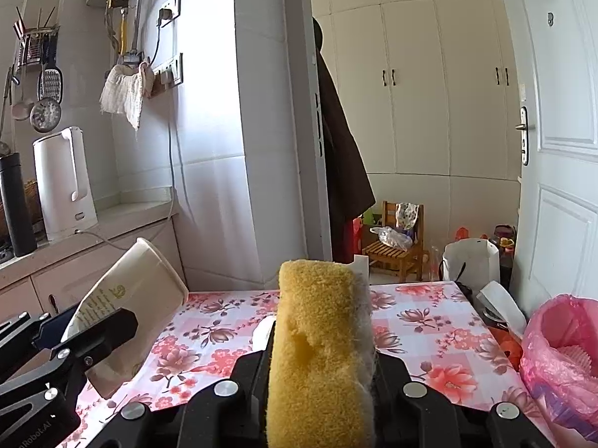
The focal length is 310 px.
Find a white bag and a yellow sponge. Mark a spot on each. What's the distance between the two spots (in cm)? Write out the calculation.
White bag: pixel (478, 254), depth ≈ 154.5 cm
Yellow sponge: pixel (320, 409), depth ≈ 6.9 cm
Offset in the image plane ≈ 88.6 cm
Depth offset = 154.5 - 6.9 = 147.6 cm
Straight-line distance = √(offset in the image plane² + depth offset²) = √(88.6² + 147.6²) = 172.2 cm
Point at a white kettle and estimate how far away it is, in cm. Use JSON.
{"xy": [62, 178], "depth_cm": 48.6}
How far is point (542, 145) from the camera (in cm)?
102.0
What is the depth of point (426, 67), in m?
1.81
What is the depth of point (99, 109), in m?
0.80
